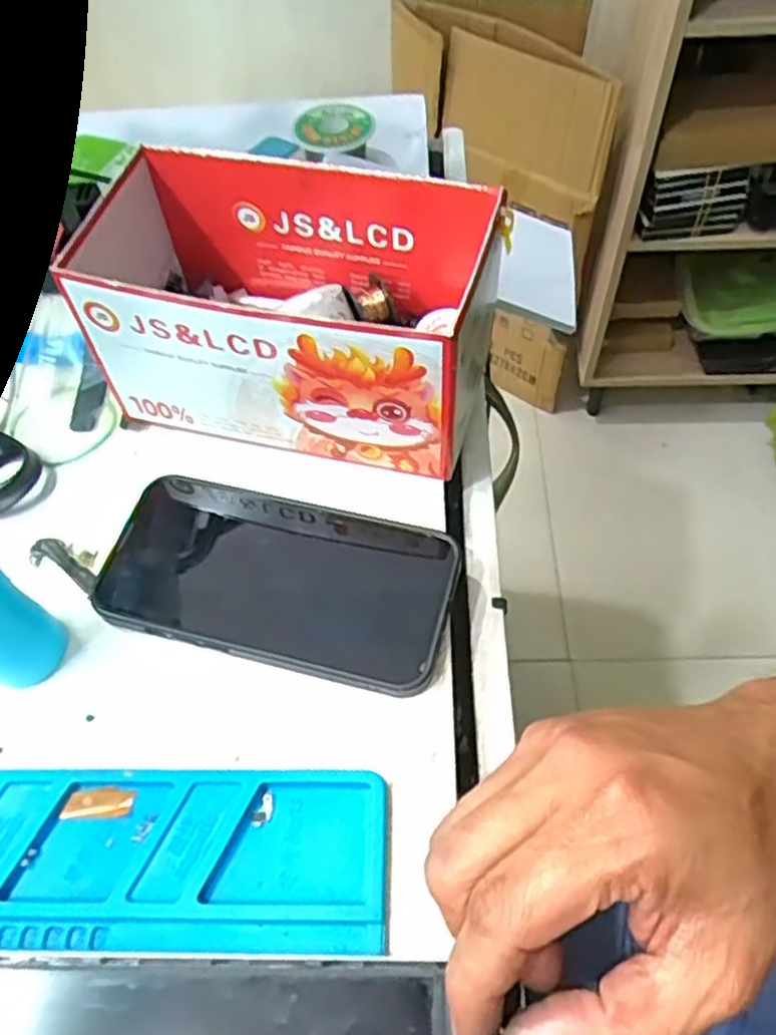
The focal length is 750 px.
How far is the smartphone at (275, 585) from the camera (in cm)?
32.2
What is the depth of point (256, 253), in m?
0.313
